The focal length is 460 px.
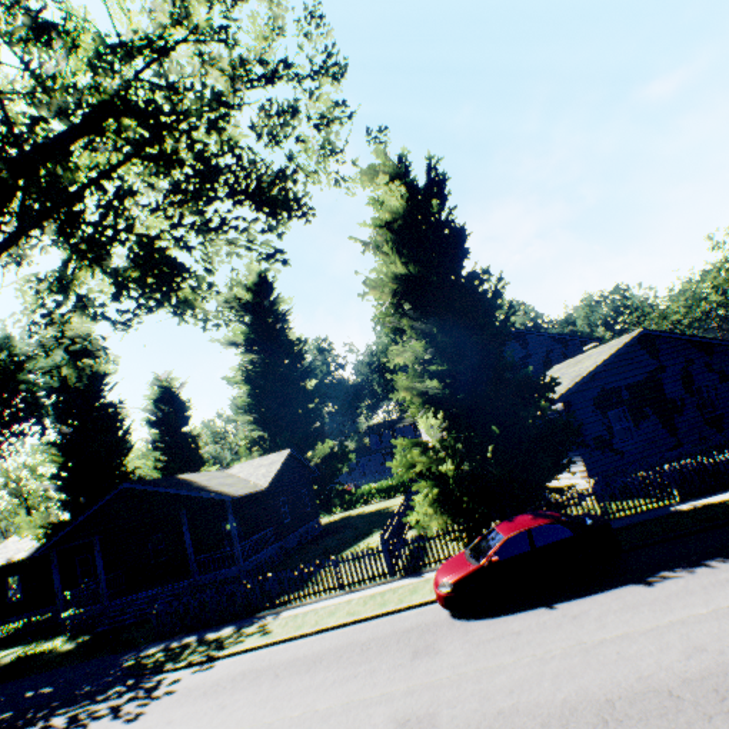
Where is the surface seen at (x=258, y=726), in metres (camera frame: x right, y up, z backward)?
(-2.06, -7.09, -9.05)

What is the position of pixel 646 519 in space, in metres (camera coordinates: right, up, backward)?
(9.14, -5.00, -14.32)

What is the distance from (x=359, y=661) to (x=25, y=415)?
1217 inches

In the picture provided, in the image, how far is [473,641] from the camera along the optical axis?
983cm

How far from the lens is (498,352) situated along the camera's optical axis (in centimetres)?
1583

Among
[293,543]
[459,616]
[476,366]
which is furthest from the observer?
[293,543]

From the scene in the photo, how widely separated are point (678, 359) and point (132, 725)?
24.5 metres

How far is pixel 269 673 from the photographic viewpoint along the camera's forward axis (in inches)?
452

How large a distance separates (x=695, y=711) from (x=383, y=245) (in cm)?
1531

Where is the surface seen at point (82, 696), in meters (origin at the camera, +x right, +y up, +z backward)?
(-8.34, -9.86, -13.99)

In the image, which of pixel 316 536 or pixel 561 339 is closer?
pixel 561 339

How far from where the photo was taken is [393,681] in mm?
9176

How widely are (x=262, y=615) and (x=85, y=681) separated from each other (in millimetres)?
5738

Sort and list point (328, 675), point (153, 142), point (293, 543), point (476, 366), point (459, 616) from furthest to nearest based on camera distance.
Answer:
point (293, 543) > point (476, 366) > point (459, 616) > point (328, 675) > point (153, 142)

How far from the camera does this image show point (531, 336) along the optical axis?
104 feet

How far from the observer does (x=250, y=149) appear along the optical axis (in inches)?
264

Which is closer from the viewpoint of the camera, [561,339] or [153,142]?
[153,142]

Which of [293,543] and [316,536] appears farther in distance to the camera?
[316,536]

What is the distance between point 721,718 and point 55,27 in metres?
12.8

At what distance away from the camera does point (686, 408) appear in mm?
20632

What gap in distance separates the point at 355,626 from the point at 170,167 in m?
12.3

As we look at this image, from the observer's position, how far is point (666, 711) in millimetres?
6037

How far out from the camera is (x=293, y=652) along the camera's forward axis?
1244 centimetres
